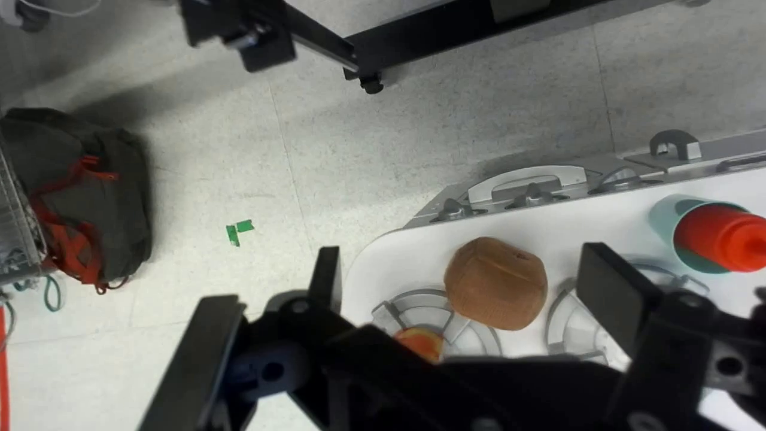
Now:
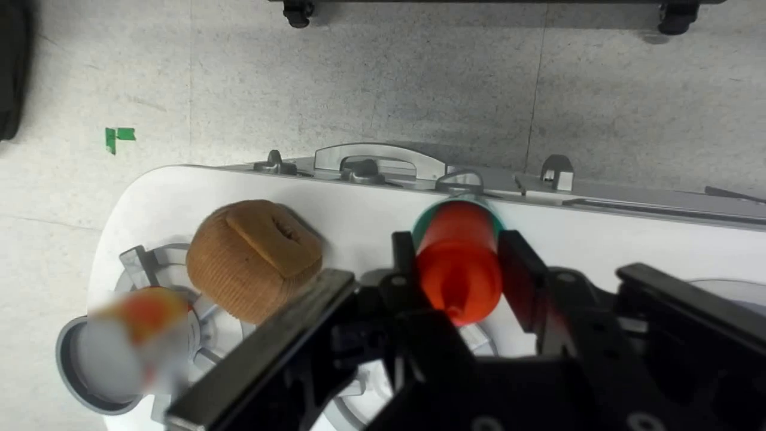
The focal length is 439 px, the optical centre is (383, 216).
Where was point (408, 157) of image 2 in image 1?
[548, 172]
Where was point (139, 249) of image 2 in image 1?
[385, 303]
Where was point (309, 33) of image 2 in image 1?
[382, 94]
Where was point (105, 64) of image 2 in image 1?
[212, 174]
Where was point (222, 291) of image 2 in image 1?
[494, 310]
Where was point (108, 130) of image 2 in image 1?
[228, 228]
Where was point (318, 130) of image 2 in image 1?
[413, 172]
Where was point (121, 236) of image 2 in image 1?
[358, 300]
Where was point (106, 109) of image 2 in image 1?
[222, 210]
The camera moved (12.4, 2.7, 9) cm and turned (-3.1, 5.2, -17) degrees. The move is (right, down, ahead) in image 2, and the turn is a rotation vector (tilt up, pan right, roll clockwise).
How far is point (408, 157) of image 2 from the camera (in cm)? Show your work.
Match in image 1: (548, 172)
Lens distortion: small
With the camera's turn undone = (548, 172) rotated by (3.1, -5.2, 17) degrees = (514, 193)
Disparity in x = 514 - 408 = 106 px
Pixels from centre = 514 - 383 = 131 px
Depth = (focal length * move right - pixels from centre * move ahead) / disparity = (439 * 12.4 - 131 * 9) / 106 = (5443.6 - 1179) / 106 = 4264.6 / 106 = 40.2 cm
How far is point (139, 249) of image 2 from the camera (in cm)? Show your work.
Match in image 1: (385, 303)
Lens distortion: small
With the camera's turn undone = (385, 303) rotated by (3.1, -5.2, 17) degrees = (324, 270)
Disparity in x = 324 - 139 = 185 px
Pixels from centre = 324 - 383 = -59 px
Depth = (focal length * move right - pixels from centre * move ahead) / disparity = (439 * 12.4 - (-59) * 9) / 185 = (5443.6 - (-531)) / 185 = 5974.6 / 185 = 32.3 cm
